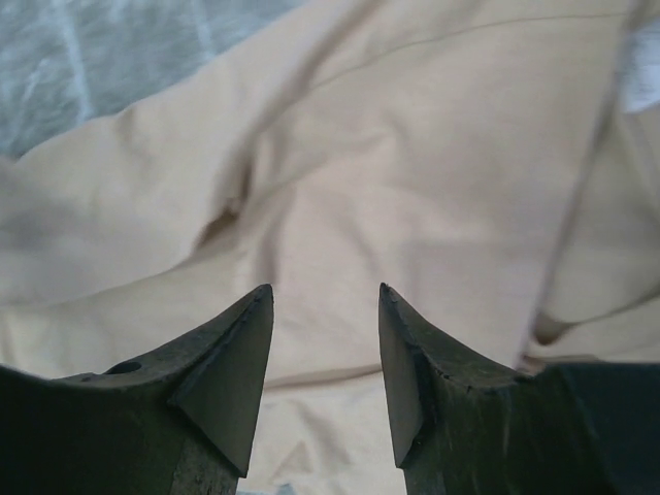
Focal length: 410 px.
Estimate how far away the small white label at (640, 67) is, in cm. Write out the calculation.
Real size ~ 3.2 cm
Edge pixels: (640, 30), (640, 111)
Size in the image = 111 - 30 = 81 px
Distance from the camera = focal length * real size / size in the image = 410 * 3.2 / 81 = 16.2 cm
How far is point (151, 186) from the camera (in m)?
0.278
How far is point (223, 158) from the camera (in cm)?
24.7
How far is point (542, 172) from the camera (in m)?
0.189
